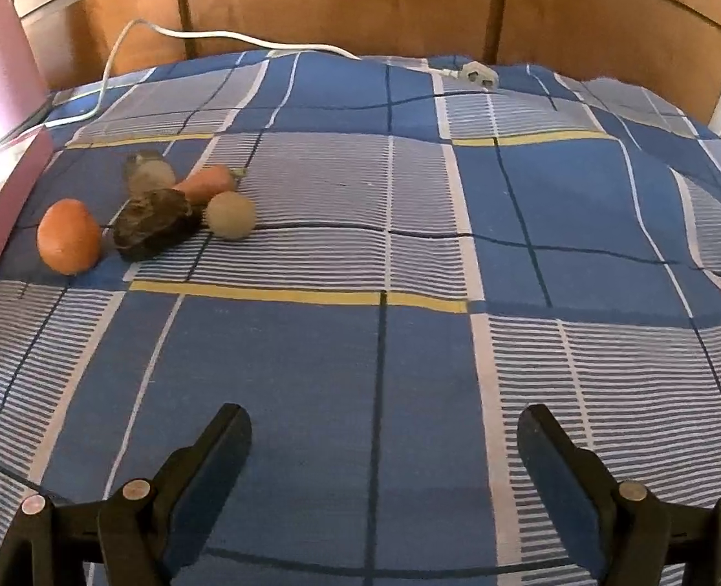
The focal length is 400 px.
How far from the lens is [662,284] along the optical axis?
17.7 centimetres

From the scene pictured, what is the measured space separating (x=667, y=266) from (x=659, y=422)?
112 mm

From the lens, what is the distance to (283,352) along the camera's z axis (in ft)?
0.49

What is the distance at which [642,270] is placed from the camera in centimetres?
18.4

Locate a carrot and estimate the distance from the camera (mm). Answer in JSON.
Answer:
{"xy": [208, 182], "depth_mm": 206}

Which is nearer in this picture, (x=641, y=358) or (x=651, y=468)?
(x=651, y=468)

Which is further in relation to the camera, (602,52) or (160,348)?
(602,52)

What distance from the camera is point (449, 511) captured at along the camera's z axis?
0.351 feet

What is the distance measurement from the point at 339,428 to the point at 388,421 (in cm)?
1.7

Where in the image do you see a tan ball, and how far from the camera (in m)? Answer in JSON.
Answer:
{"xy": [231, 215], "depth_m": 0.184}

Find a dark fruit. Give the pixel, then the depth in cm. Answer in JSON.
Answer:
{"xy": [156, 231], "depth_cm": 17.3}

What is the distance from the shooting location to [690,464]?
0.11 metres

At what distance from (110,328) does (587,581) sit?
0.21 meters

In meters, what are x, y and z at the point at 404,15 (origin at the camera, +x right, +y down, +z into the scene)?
(0.046, -0.321, 0.378)

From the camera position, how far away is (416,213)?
209 mm

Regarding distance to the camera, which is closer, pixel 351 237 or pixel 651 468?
pixel 651 468

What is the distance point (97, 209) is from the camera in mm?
217

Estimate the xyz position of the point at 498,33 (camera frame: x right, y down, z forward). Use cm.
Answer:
(16.0, -31.1, 38.0)

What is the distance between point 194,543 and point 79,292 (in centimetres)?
16.0

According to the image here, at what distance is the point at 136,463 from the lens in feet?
0.38

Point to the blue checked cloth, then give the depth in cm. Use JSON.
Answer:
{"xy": [457, 299], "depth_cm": 16.9}
